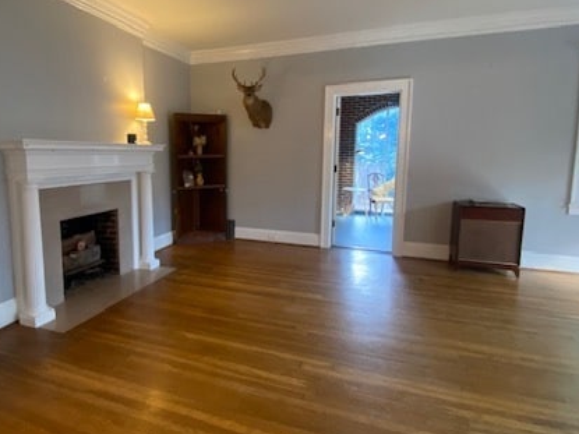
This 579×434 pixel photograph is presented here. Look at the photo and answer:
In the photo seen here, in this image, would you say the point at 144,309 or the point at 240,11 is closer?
the point at 144,309

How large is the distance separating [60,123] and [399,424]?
3244 millimetres

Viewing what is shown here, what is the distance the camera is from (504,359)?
2.64 m

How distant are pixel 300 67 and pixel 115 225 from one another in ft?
10.2

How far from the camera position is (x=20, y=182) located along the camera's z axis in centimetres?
244

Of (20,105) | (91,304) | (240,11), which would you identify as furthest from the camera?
(240,11)

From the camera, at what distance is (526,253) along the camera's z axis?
15.3 ft

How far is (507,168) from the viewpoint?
14.9ft

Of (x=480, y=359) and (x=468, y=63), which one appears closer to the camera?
(x=480, y=359)

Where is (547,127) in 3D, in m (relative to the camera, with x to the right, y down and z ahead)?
(2.70, -0.98, 4.40)

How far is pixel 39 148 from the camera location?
2420mm

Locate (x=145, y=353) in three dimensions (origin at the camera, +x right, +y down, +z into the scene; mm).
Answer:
(-954, 888, 2373)

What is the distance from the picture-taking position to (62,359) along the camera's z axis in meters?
2.24

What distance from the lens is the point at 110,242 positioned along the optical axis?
374 cm

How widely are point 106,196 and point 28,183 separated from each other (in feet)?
3.53

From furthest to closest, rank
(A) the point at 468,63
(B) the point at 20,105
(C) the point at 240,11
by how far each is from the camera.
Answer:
(A) the point at 468,63 → (C) the point at 240,11 → (B) the point at 20,105

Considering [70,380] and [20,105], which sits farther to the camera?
[20,105]

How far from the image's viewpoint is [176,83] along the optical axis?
16.2ft

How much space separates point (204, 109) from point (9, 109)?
3.07m

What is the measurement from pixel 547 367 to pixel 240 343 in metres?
1.89

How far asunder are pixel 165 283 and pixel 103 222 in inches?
37.7

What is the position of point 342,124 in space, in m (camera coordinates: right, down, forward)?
(1.07, -2.03, 8.24)

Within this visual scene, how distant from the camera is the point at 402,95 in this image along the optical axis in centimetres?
468
